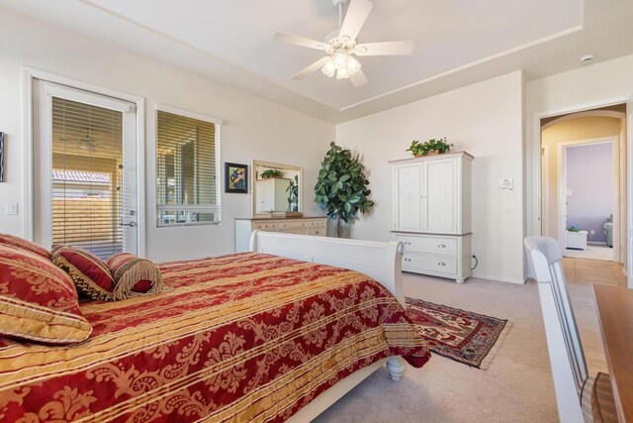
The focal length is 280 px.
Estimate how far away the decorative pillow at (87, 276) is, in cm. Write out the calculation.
Edge pixels: (63, 245), (111, 300)
Actual span ≈ 31.6 cm
Span in the image = √((111 − 63)² + (300 − 245)²) = 73 px
Depth = focal length × actual span / span in the image = 280 × 31.6 / 73 = 121.2 cm
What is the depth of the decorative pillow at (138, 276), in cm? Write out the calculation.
Edge pixels: (113, 298), (169, 288)
Actual span ≈ 26.8 cm
Span in the image = √((169 − 113)² + (298 − 288)²) = 57 px
Depth = focal length × actual span / span in the image = 280 × 26.8 / 57 = 131.6 cm
